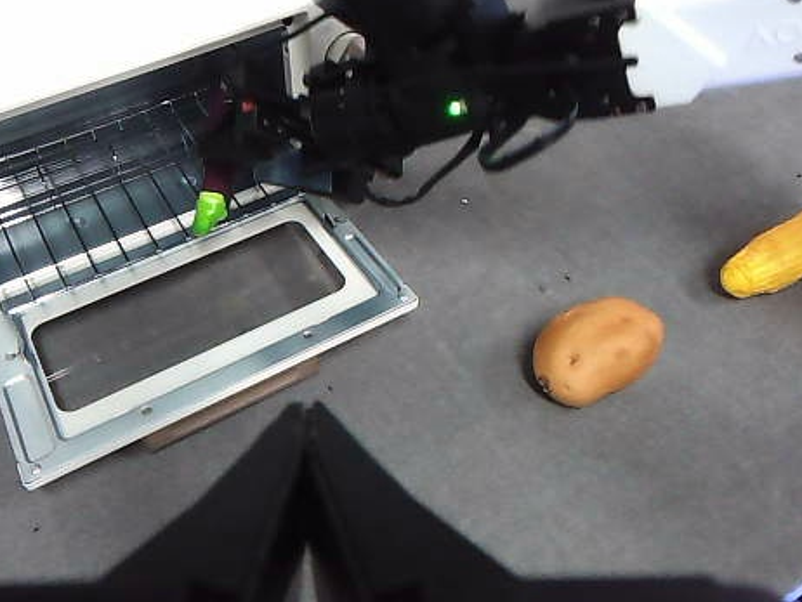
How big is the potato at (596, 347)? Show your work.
Real size ≈ 9.2 cm
Edges: (537, 377), (658, 317)
Size in pixels = √((658 - 537)² + (377 - 317)²) = 135 px
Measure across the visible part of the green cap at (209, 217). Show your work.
Real size ≈ 3.2 cm
Edges: (207, 233), (214, 191)
Size in pixels = √((214 - 207)² + (233 - 191)²) = 43 px
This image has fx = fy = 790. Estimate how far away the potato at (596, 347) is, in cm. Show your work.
Depth = focal length × real size / size in pixels = 790 × 9.2 / 135 = 53.8 cm
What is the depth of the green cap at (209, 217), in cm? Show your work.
Depth = focal length × real size / size in pixels = 790 × 3.2 / 43 = 58.8 cm
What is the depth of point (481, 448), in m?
0.536
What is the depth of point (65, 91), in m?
0.489
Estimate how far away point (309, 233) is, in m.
0.624
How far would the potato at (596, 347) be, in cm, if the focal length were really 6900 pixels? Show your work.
Depth = focal length × real size / size in pixels = 6900 × 9.2 / 135 = 470.2 cm
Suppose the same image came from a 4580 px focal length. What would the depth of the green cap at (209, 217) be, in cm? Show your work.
Depth = focal length × real size / size in pixels = 4580 × 3.2 / 43 = 340.8 cm
